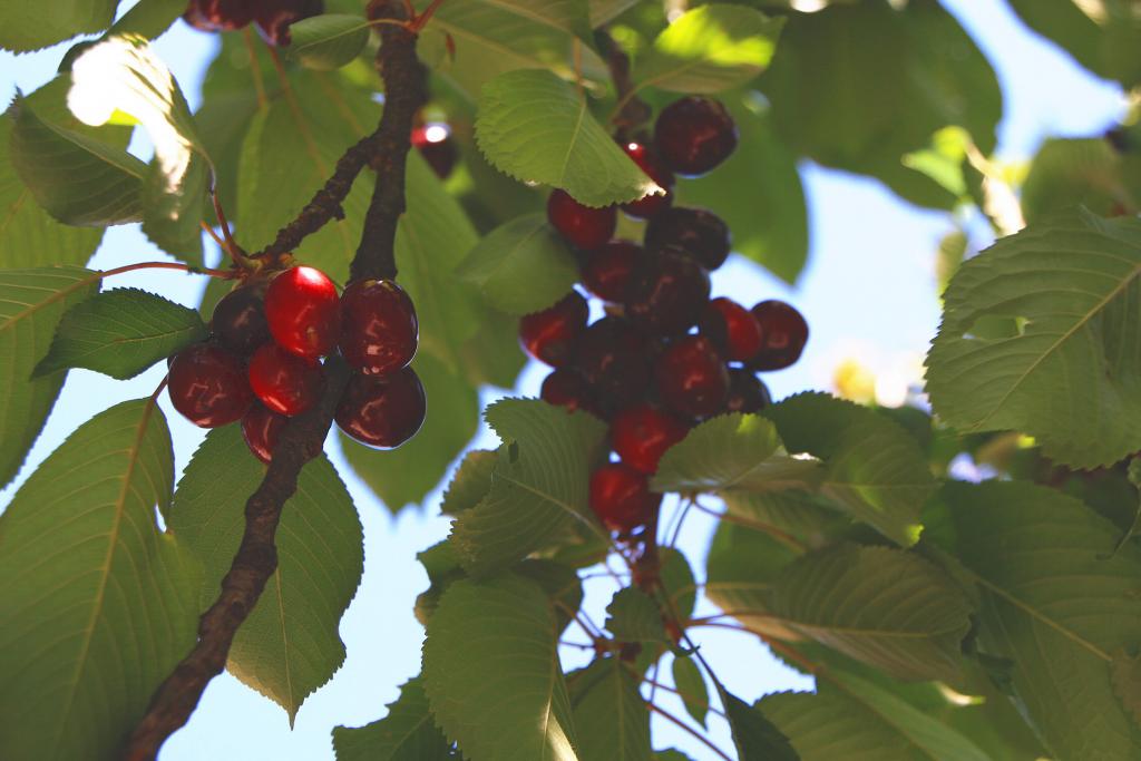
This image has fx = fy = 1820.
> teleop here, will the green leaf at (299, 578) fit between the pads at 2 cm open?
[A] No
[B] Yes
A
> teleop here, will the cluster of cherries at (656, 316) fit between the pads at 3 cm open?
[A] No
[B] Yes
A
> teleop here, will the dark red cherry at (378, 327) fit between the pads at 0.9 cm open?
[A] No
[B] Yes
A
